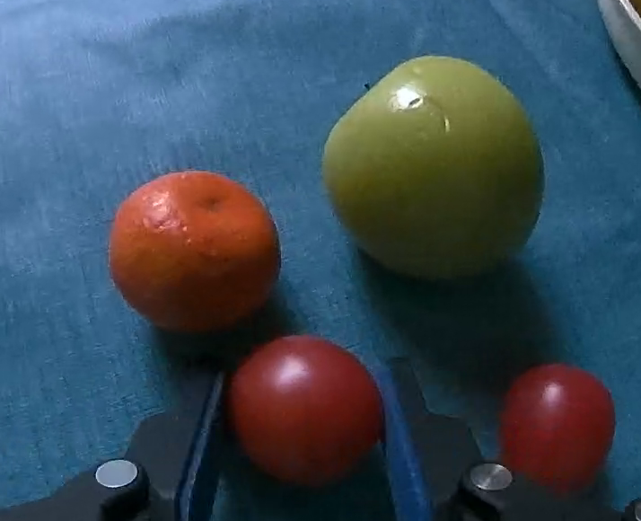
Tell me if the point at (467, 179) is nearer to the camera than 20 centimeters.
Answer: yep
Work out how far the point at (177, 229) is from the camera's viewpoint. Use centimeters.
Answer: 10.8 centimeters
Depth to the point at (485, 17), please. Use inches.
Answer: 8.1 inches
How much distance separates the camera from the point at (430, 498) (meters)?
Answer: 0.076 meters
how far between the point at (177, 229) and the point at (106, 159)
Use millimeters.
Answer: 55 millimeters
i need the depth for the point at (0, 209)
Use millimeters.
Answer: 133 millimeters
